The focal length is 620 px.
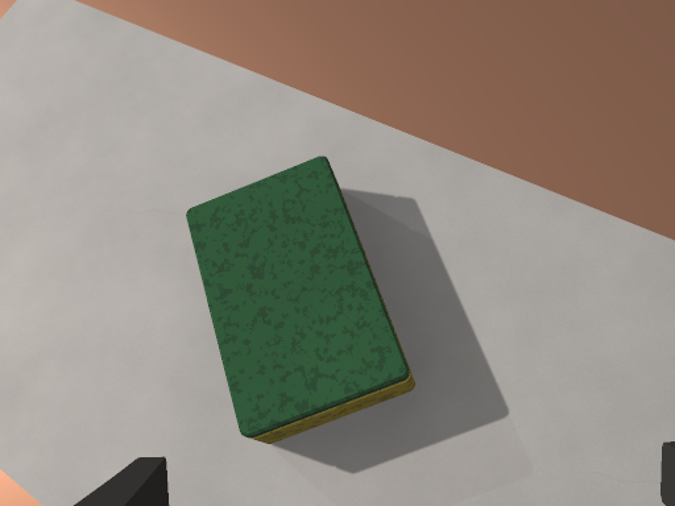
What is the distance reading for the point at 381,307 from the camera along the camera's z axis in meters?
0.23

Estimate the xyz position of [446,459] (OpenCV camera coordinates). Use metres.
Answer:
(0.042, 0.080, 0.238)

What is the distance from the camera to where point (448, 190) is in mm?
281

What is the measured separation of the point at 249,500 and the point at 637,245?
189mm

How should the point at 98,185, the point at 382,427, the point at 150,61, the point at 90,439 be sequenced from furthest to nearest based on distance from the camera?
1. the point at 150,61
2. the point at 98,185
3. the point at 90,439
4. the point at 382,427

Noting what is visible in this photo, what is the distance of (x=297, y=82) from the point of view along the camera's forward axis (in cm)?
32.2

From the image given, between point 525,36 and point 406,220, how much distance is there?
0.11 meters

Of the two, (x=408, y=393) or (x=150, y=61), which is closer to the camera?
(x=408, y=393)

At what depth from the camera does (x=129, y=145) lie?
0.33 meters

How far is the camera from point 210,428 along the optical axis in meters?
0.26

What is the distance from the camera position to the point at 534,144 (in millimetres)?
281

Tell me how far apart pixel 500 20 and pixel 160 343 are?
23.0 cm

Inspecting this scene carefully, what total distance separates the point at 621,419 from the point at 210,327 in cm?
17.4

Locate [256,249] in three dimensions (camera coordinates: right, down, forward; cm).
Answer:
(-3.4, -0.1, 25.5)

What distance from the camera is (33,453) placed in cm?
27.4

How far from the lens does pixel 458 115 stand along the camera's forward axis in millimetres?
295

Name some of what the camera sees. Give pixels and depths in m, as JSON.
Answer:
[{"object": "sponge", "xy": [294, 305], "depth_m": 0.242}]

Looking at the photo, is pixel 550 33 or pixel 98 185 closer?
pixel 550 33
